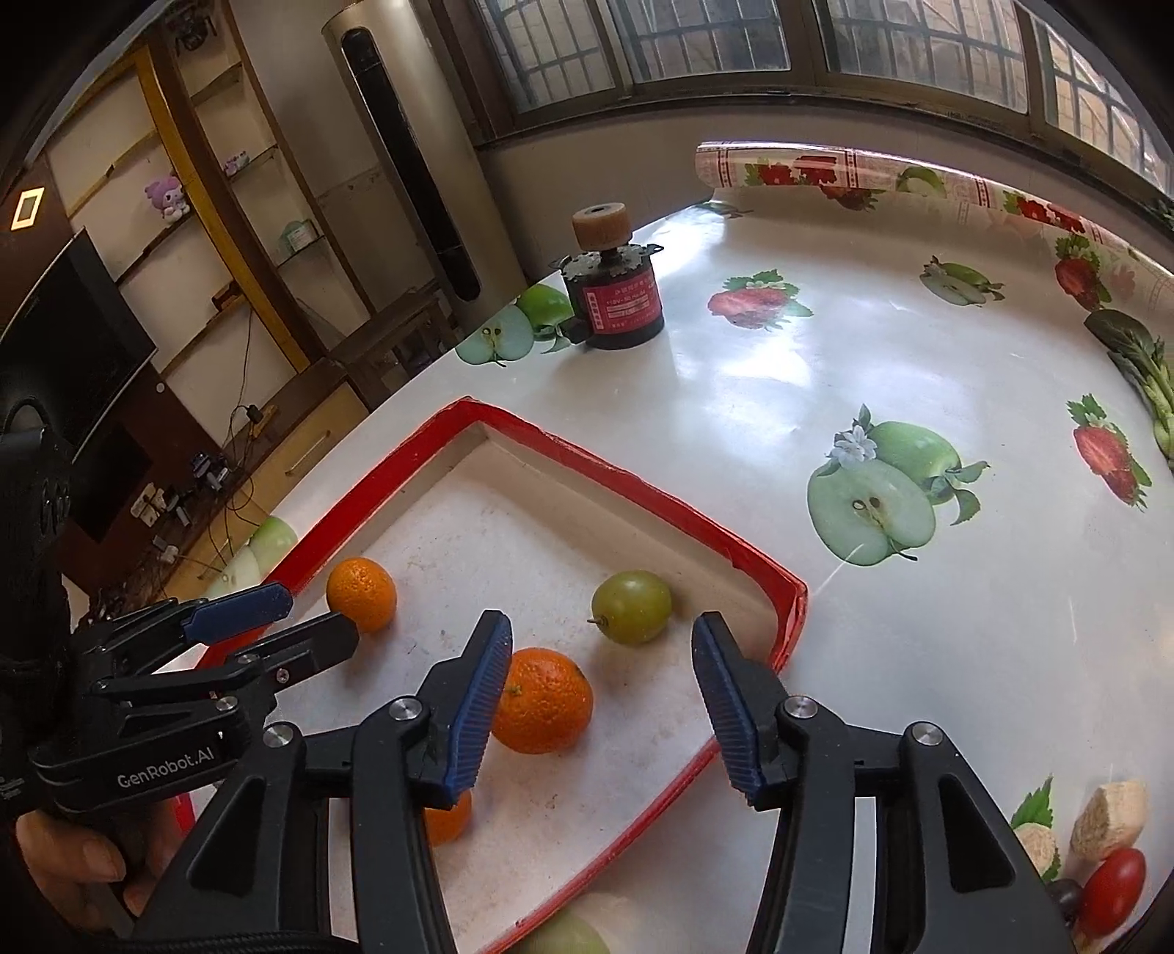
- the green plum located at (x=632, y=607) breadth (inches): 1.1
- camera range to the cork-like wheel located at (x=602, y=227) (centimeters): 22.4
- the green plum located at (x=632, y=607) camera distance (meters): 0.146
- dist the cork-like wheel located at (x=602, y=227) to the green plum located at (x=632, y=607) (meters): 0.208
